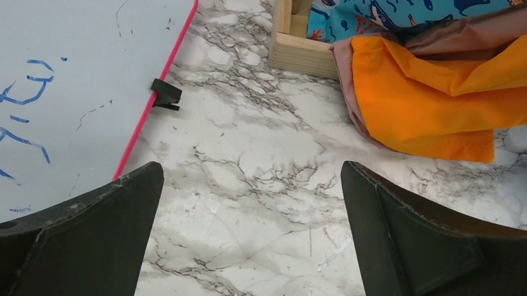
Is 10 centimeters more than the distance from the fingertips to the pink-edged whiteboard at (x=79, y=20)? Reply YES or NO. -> NO.
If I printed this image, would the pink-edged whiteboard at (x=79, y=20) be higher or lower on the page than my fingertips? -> Higher.
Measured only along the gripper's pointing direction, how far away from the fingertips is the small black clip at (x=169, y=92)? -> Around 15.7 centimeters.
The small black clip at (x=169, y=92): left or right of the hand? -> Left.
